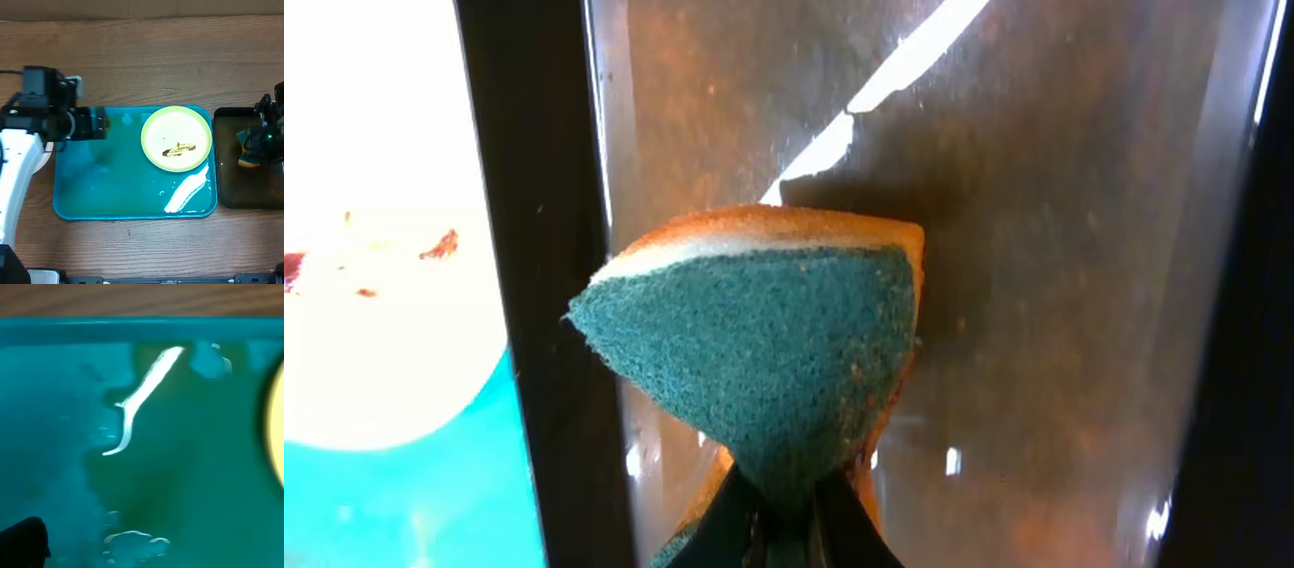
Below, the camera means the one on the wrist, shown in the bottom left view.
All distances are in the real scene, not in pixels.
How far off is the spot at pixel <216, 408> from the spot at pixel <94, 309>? 12.0 cm
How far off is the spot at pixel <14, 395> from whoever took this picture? 21.9 cm
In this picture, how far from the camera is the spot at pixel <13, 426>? 22.0 cm
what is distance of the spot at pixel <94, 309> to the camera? 23.0 cm
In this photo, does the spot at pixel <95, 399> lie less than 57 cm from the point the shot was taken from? yes
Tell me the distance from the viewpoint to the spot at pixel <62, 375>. 22.4 cm
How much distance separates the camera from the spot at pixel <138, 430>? 23.3 cm
